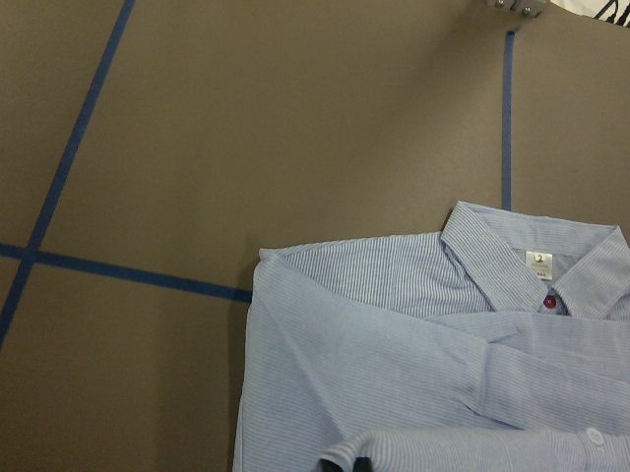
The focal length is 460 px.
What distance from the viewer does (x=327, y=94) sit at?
1.473 ft

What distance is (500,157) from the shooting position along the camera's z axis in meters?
0.454

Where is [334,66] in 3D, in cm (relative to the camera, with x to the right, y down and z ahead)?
(1.9, -17.4, 46.1)

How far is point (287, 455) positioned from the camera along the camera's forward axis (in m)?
0.337

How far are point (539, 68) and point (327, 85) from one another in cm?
24.2

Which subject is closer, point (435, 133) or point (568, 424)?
point (568, 424)

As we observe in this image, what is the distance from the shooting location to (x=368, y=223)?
1.347 ft

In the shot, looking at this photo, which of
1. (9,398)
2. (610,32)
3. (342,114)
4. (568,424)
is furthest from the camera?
(610,32)

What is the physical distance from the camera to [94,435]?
12.78 inches

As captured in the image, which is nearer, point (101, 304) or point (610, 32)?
point (101, 304)

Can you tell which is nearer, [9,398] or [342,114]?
[9,398]

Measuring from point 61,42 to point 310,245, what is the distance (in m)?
0.299

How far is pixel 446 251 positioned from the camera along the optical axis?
16.00 inches

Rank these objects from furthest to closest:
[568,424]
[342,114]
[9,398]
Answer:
[342,114] > [568,424] > [9,398]

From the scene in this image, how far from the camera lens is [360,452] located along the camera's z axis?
0.207m

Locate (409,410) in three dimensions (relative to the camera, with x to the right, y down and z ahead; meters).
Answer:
(0.074, 0.134, 0.357)

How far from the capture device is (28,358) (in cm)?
33.4

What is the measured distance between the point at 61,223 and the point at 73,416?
0.149 m

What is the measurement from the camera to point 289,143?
1.395ft

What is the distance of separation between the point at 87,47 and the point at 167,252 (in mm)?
215

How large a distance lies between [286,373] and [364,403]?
0.212 ft

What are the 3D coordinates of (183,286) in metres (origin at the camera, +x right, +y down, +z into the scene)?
(-0.106, 0.039, 0.369)

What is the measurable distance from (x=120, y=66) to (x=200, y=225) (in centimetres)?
17.5
